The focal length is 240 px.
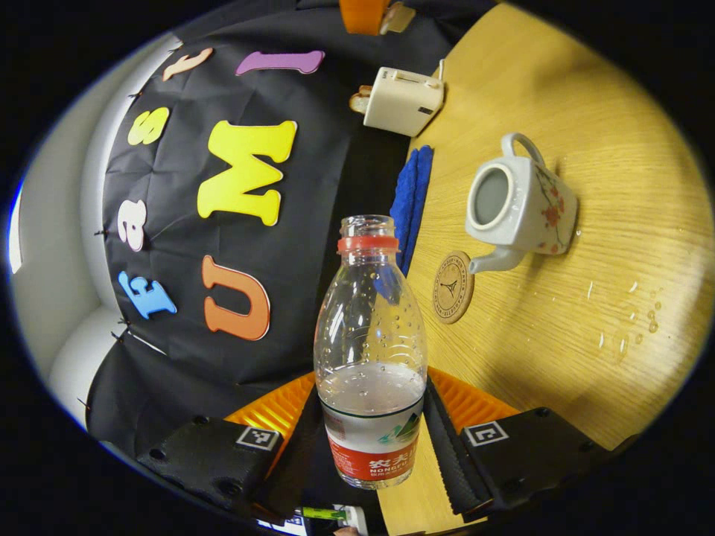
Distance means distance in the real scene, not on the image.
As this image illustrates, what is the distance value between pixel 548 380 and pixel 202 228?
2.610 ft

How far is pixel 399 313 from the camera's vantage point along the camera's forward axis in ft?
0.314

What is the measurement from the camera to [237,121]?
52.3 centimetres

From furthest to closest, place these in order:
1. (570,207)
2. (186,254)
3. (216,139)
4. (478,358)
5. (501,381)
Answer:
(186,254)
(216,139)
(478,358)
(501,381)
(570,207)

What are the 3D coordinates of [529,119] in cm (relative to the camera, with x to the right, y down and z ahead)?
(15.3, -15.8, 13.3)

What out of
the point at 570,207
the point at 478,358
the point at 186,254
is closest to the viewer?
the point at 570,207

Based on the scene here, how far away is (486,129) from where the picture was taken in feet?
0.690

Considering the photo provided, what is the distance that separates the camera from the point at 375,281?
0.096 m

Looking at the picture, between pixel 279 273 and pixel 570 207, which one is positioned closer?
pixel 570 207

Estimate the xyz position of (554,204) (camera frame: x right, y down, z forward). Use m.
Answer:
(0.098, -0.037, 0.085)

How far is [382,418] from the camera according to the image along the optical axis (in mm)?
86

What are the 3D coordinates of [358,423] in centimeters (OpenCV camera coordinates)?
(-0.1, 7.9, 8.6)

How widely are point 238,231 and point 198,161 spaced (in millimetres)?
304

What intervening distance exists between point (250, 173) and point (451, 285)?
588 mm

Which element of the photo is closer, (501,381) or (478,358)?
(501,381)

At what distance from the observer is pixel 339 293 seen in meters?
0.099

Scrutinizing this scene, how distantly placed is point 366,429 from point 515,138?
18.9 centimetres

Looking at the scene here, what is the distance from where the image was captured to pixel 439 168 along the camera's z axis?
1.176 ft

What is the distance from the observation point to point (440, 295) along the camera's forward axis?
0.869 feet

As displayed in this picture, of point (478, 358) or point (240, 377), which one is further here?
point (240, 377)

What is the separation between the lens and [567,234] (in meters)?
0.094

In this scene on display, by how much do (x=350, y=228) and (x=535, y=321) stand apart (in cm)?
13.1

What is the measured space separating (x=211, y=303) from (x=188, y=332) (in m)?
0.197
